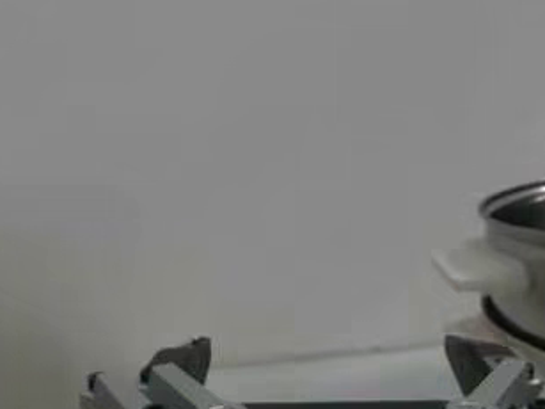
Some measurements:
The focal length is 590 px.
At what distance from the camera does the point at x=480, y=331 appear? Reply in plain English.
Estimated at 407 mm.
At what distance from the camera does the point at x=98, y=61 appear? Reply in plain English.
Estimated at 700 mm.
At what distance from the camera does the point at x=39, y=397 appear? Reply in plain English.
Estimated at 784 mm.
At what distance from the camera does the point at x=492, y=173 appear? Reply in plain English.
Estimated at 693 mm.
